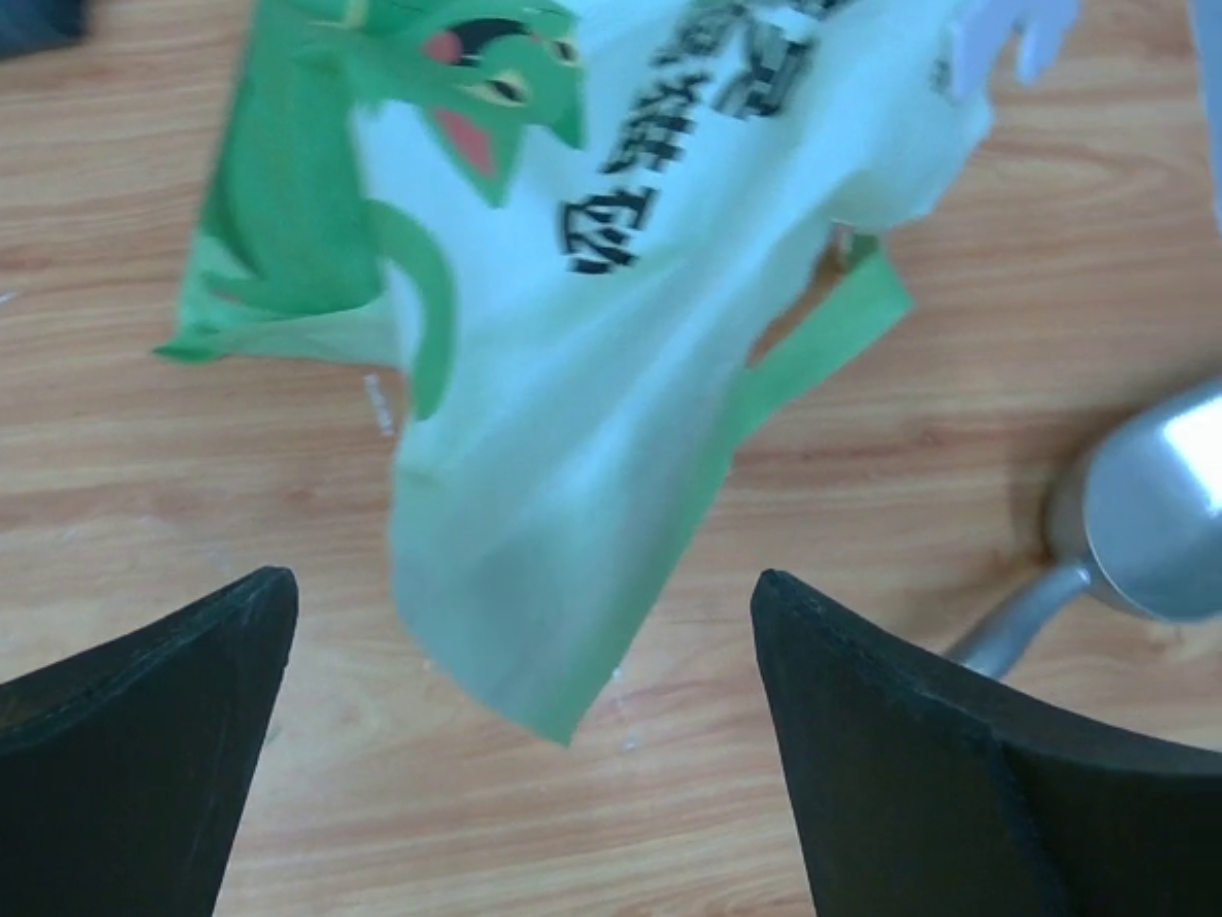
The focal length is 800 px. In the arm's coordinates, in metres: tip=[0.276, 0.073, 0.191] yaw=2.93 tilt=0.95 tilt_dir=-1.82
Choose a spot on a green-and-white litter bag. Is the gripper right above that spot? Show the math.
Green-and-white litter bag: at (547, 207)
Going straight down, the gripper lands at: (520, 587)
Gap right in the picture ≈ 0.006 m
Gap up in the picture ≈ 0.093 m
Picture right, in the arm's axes = (cos(yaw), sin(yaw)) = (cos(2.93), sin(2.93)) = (-0.978, 0.210)
Picture up, in the arm's axes = (-sin(yaw), cos(yaw)) = (-0.210, -0.978)
Move = gap right × picture right + gap up × picture up = 0.006 × (-0.978, 0.210) + 0.093 × (-0.210, -0.978) = (-0.025, -0.090) m
New position = tip + move = (0.276, 0.073) + (-0.025, -0.090) = (0.251, -0.017) m
Length of the move = √((-0.025)² + (-0.090)²) = 0.093 m
Lined up (within 0.02 m)? 0.093 ≥ 0.02, so no
